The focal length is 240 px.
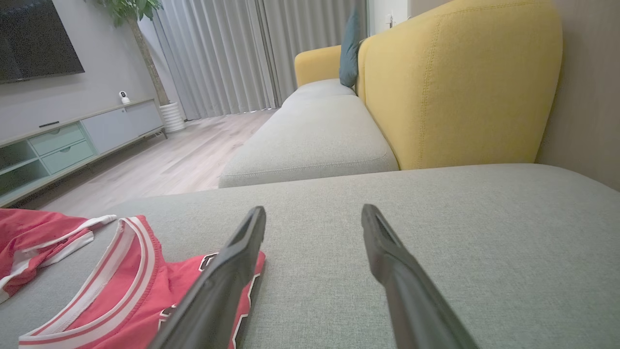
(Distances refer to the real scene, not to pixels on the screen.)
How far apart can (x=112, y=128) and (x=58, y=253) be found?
2.55 meters

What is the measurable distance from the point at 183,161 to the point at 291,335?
2219mm

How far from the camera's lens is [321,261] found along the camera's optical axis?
0.988 feet

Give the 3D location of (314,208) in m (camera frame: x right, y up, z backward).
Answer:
(0.007, -0.023, -0.405)

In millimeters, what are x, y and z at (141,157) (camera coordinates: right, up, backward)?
(-1760, 389, -2448)

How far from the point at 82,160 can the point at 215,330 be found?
2.81 m

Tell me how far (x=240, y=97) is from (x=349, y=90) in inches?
101.44

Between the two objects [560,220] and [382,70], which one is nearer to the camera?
[560,220]

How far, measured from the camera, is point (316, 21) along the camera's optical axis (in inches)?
127.44

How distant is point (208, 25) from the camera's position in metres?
3.35

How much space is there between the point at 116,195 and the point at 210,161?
69.3 centimetres

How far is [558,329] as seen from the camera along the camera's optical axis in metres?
0.20

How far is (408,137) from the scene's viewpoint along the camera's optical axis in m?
0.64

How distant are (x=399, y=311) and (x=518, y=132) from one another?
67.9 centimetres

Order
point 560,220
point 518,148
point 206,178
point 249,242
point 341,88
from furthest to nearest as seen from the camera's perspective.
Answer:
point 341,88, point 206,178, point 518,148, point 560,220, point 249,242

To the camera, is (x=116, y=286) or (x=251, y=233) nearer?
(x=251, y=233)

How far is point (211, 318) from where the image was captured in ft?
0.20

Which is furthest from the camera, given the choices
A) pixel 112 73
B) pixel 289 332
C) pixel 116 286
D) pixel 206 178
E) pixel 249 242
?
pixel 112 73

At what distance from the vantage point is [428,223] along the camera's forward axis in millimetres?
330

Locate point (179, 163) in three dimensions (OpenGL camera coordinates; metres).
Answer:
(-1.140, 0.274, -2.067)

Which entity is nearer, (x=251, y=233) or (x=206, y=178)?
(x=251, y=233)

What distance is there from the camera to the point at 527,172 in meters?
0.44

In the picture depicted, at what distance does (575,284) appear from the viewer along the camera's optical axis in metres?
0.23
